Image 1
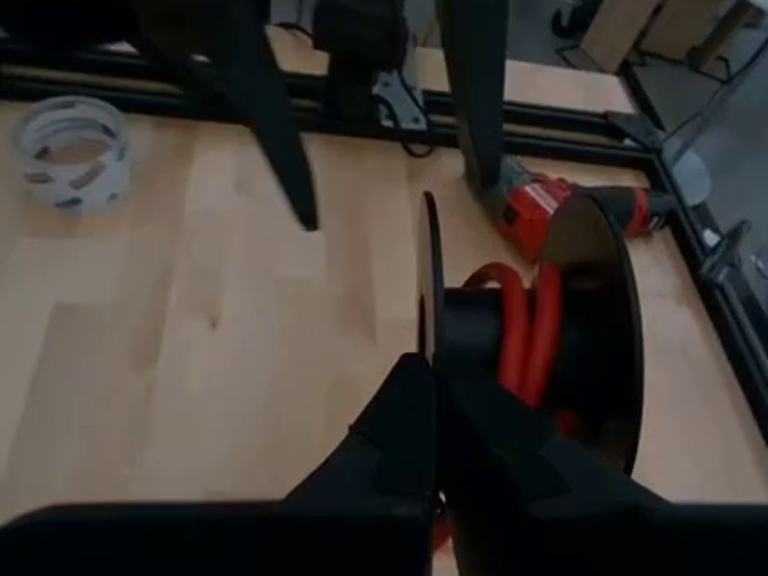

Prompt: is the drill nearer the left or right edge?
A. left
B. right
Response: B. right

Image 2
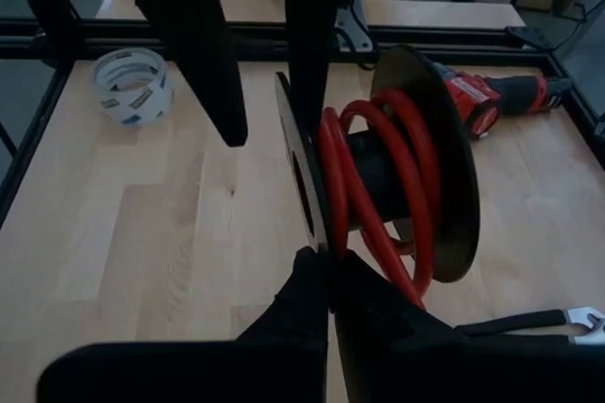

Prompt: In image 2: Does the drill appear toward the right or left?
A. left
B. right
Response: B. right

